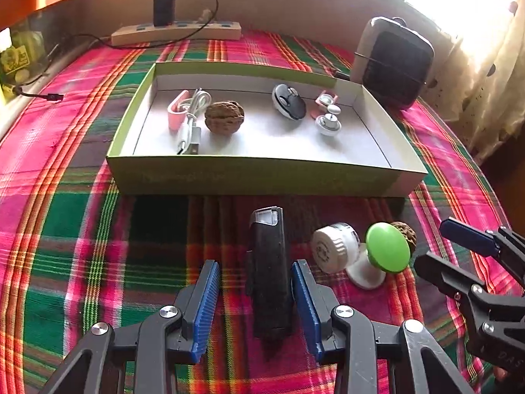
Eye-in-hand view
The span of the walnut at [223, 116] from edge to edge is 3.1cm.
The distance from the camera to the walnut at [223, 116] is 17.4cm.
